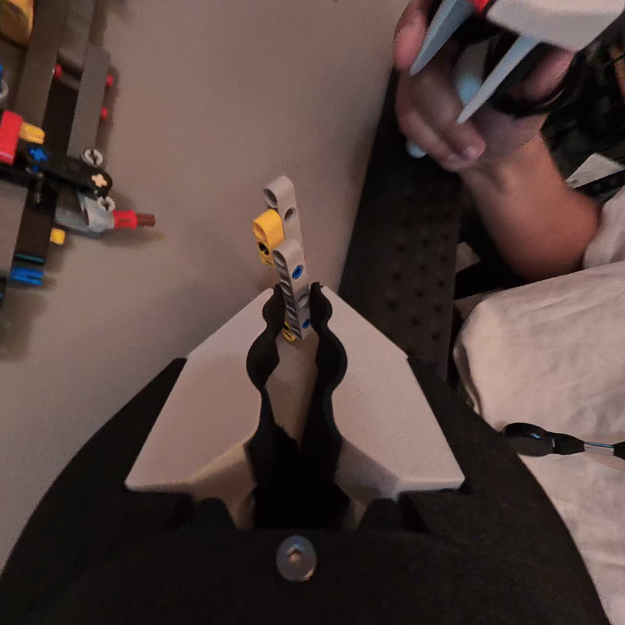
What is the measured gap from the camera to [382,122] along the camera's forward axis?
0.869 feet

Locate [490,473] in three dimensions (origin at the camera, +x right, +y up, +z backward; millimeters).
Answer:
(35, -32, -66)

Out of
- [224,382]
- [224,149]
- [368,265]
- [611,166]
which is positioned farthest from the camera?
[611,166]

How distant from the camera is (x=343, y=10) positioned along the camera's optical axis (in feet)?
0.885

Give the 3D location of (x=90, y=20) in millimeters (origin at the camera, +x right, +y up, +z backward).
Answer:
(-89, 116, -134)

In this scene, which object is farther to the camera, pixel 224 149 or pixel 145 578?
pixel 224 149

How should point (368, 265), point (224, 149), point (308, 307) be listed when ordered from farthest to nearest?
point (368, 265), point (224, 149), point (308, 307)

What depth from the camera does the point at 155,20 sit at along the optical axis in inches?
6.37

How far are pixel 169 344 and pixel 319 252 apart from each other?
0.105 m

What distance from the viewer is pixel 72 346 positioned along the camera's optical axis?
0.376 feet

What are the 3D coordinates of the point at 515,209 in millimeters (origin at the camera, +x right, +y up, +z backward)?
(193, 98, -330)

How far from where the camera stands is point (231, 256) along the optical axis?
0.534 ft

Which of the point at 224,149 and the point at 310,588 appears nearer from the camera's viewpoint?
the point at 310,588

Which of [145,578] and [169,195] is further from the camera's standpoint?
[169,195]

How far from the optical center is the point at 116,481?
0.061m

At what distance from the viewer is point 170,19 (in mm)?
167

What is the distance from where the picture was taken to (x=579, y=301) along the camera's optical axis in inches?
11.73

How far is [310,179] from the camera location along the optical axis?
21.0cm

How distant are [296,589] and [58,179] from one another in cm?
12.9

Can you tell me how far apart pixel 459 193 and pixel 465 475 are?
28.7 cm

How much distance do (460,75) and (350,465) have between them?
0.212 metres

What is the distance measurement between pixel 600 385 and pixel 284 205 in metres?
0.287

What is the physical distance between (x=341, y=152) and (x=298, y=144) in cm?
3.9
